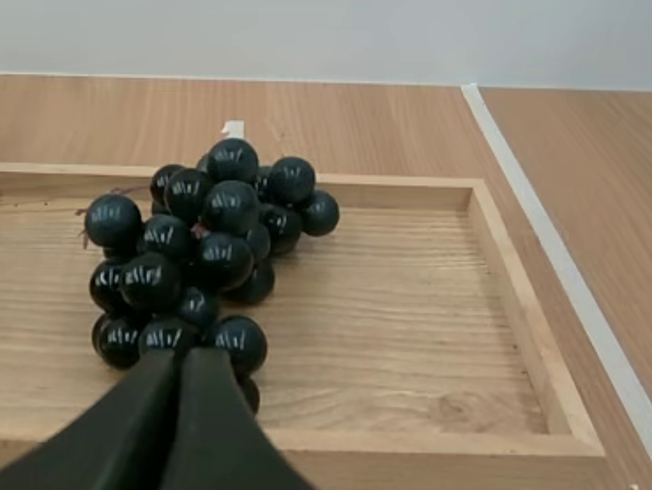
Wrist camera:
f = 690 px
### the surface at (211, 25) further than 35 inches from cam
No.

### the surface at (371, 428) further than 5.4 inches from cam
Yes.

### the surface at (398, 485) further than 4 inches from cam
Yes.

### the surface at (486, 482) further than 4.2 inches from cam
Yes.

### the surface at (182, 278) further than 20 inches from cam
No.

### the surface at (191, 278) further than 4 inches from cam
Yes.

